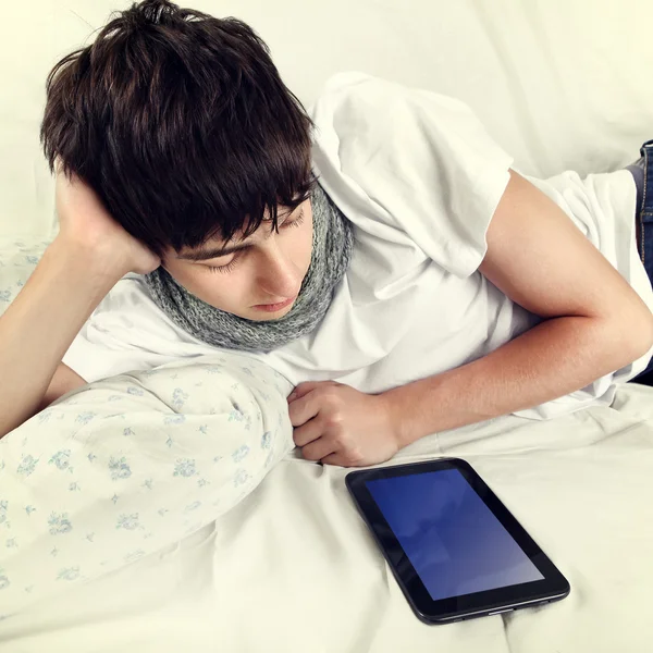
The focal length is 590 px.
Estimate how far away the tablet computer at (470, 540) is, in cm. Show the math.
Opposite edges: (346, 476), (568, 593)
True span ≈ 22.2 cm
Span in the image = sqrt((568 - 346)^2 + (593 - 476)^2) = 251 px
Distance from the camera = focal length * true span / span in the image = 590 * 22.2 / 251 = 52.2 cm
